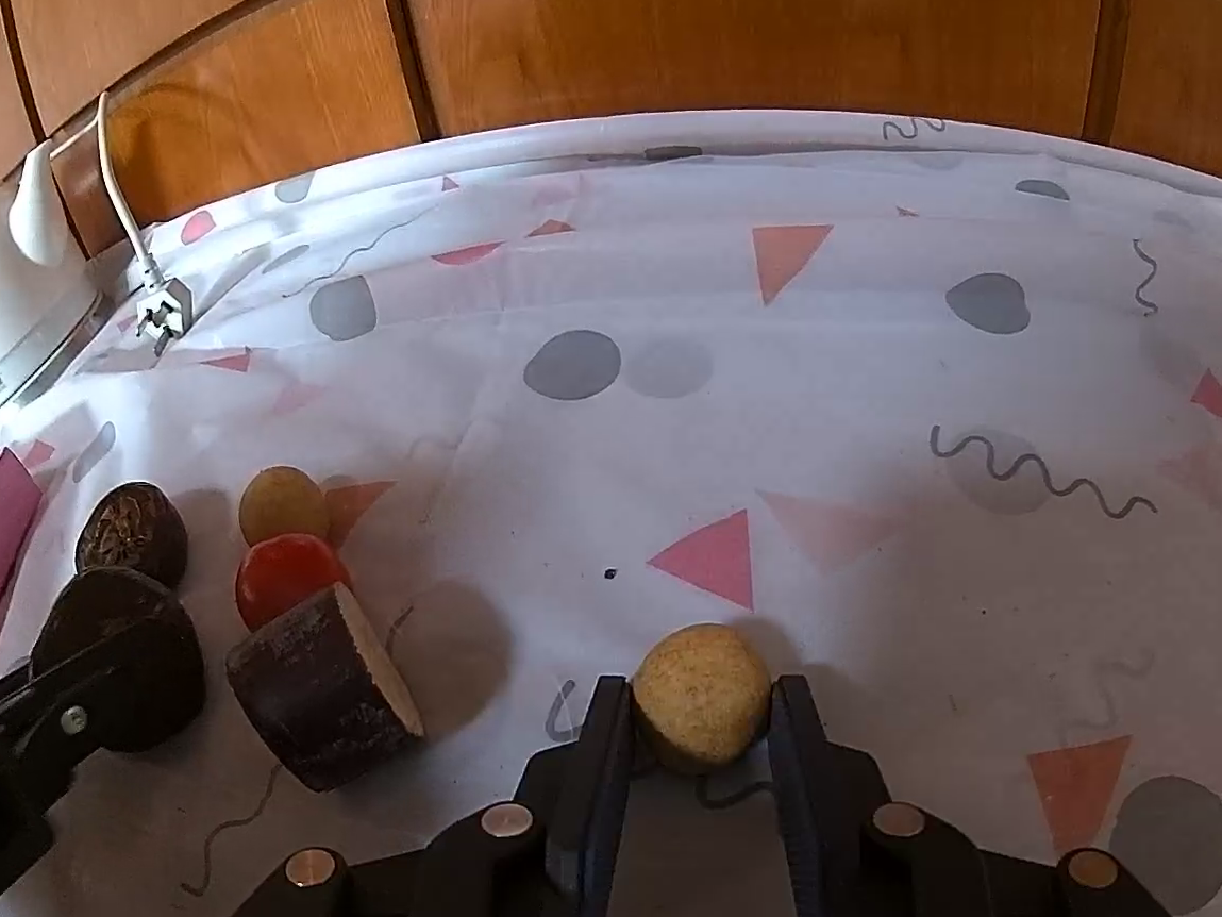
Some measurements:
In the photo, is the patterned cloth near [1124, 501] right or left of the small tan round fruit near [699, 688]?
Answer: right
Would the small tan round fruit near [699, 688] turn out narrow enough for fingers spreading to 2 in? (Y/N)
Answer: Y
